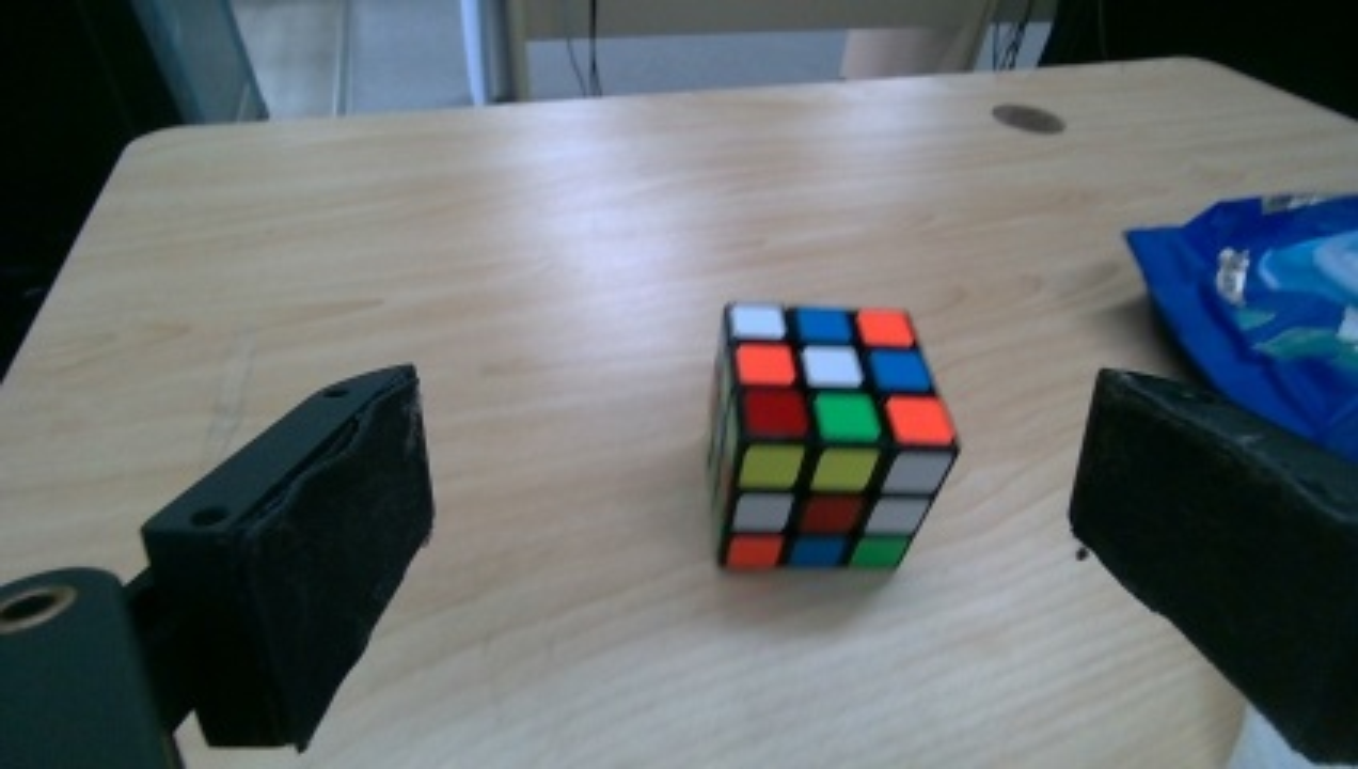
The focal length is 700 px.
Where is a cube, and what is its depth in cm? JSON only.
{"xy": [831, 446], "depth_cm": 16.9}
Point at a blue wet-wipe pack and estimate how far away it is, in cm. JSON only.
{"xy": [1247, 270], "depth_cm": 30.0}
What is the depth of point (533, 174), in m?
0.373
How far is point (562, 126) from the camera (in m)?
0.419
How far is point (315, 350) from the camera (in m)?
0.263
